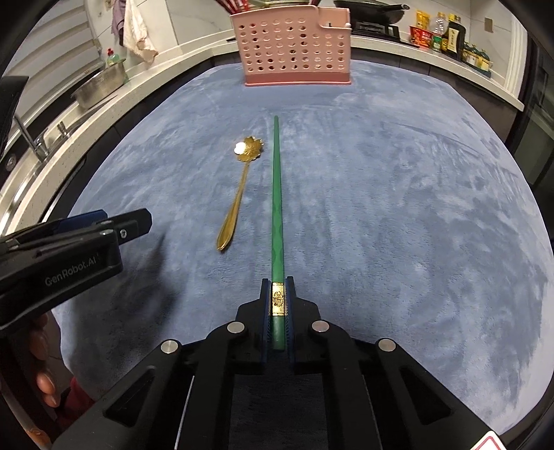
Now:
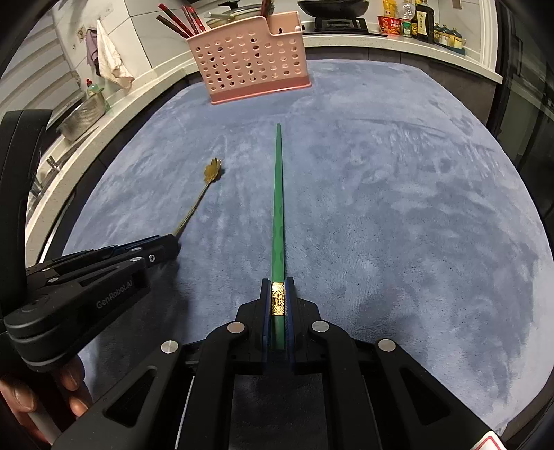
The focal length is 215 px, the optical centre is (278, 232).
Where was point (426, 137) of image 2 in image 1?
[462, 154]
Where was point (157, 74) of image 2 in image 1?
[183, 51]
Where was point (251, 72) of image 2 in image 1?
[293, 59]
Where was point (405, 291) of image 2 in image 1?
[449, 296]
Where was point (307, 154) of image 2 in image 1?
[356, 150]
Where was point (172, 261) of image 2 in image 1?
moved
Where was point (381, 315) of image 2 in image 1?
[430, 317]
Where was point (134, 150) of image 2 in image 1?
[156, 121]
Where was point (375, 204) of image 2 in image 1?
[424, 210]
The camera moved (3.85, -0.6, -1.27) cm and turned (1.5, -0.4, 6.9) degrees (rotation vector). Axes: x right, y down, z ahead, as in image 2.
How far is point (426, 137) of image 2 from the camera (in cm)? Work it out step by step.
Same point in image 1: (462, 154)
Lens distortion: too large to triangulate
Depth by eye ≈ 18.6 cm
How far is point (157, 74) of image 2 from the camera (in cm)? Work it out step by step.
Same point in image 1: (183, 51)
Lens distortion: too large to triangulate
Depth by eye ≈ 59.3 cm
